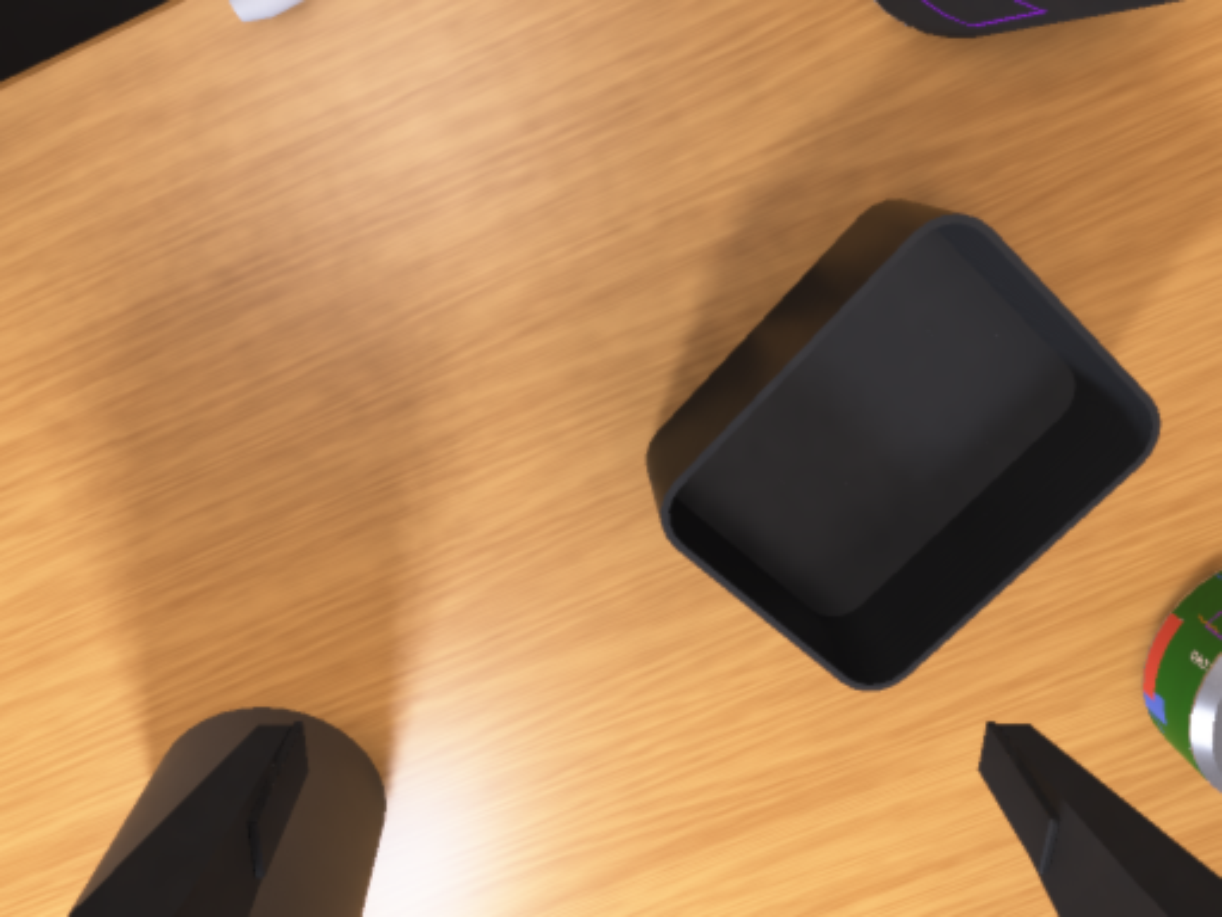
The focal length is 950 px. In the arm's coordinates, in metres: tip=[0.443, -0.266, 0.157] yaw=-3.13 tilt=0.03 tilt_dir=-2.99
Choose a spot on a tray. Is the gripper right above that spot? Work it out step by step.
Tray: at (896, 442)
Going straight down, the gripper lands at: (598, 414)
Offset right in the image ≈ 0.093 m
Offset up in the image ≈ -0.008 m
Image right, in the arm's axes = (cos(yaw), sin(yaw)) = (cos(-3.13), sin(-3.13)) = (-1.000, -0.012)
Image up, in the arm's axes = (-sin(yaw), cos(yaw)) = (0.012, -1.000)
Move = offset right × image right + offset up × image up = 0.093 × (-1.000, -0.012) + (-0.008) × (0.012, -1.000) = (-0.093, 0.007) m
Target = tip + move = (0.443, -0.266) + (-0.093, 0.007) = (0.350, -0.259) m
Distance to move = √((-0.093)² + 0.007²) = 0.093 m
Lined up (within 0.02 m)? 0.093 ≥ 0.02, so no
